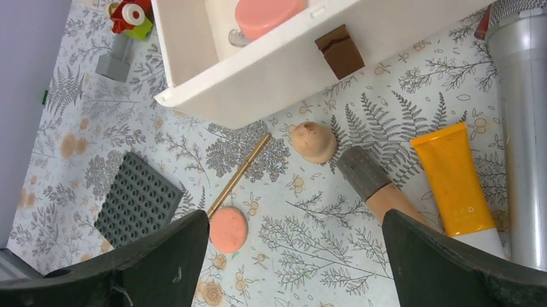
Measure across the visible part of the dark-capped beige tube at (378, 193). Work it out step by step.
True span ≈ 2.9 cm
Endpoints: (366, 204), (392, 182)
Span in pixels = √((392 − 366)² + (204 − 182)²) = 34 px
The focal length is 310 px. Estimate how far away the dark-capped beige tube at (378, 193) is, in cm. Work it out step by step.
Depth = focal length × true span / span in pixels = 310 × 2.9 / 34 = 26.4 cm
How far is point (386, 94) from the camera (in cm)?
30.5
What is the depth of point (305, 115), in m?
0.34
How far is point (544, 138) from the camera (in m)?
0.22
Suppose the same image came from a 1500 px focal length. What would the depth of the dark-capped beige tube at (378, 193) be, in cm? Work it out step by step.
Depth = focal length × true span / span in pixels = 1500 × 2.9 / 34 = 127.9 cm
